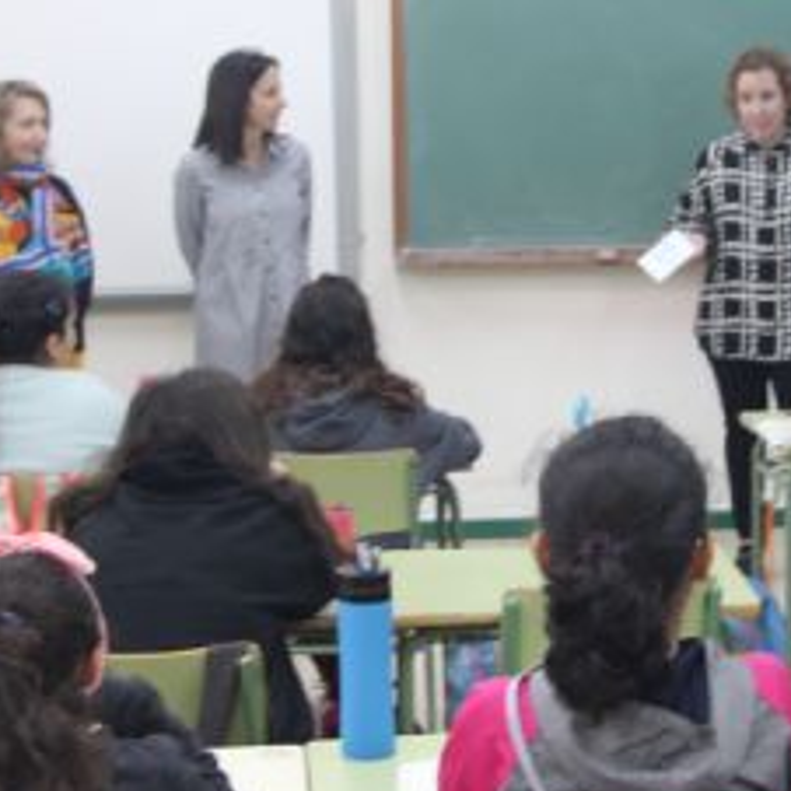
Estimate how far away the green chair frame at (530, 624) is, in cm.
316.4
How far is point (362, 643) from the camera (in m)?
2.783
